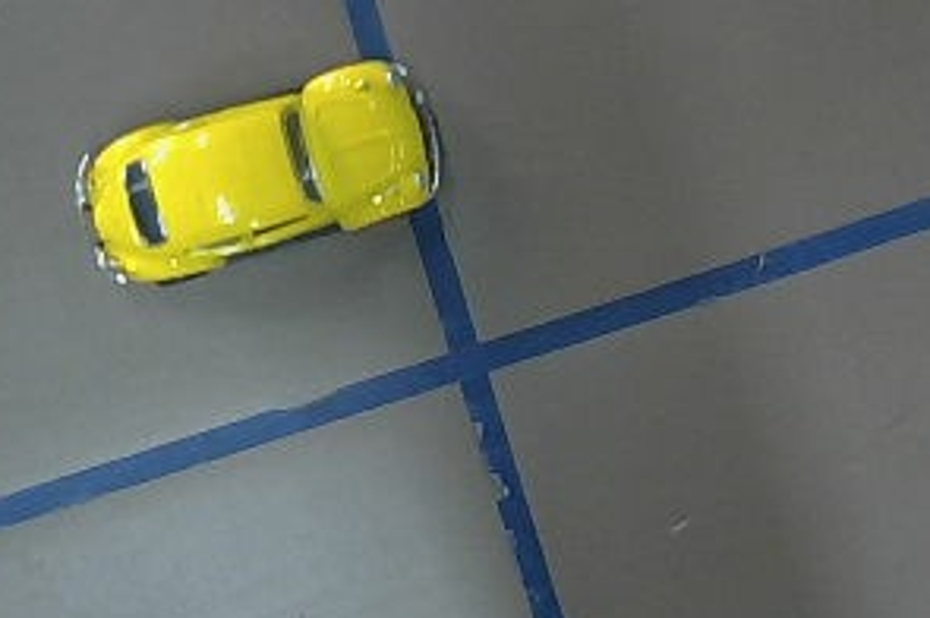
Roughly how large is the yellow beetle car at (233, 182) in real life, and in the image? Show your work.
Real size ≈ 11.1 cm
Edges: (91, 226), (432, 122)
Size in pixels = √((432 - 91)² + (226 - 122)²) = 357 px
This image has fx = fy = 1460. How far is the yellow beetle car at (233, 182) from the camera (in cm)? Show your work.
Distance = focal length · real size / size in pixels = 1460 · 11.1 / 357 = 45.4 cm
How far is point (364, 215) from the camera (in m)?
0.453
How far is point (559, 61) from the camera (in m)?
0.473
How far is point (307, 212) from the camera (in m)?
0.443
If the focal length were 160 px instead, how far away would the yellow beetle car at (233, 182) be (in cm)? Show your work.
Distance = focal length · real size / size in pixels = 160 · 11.1 / 357 = 5.0 cm
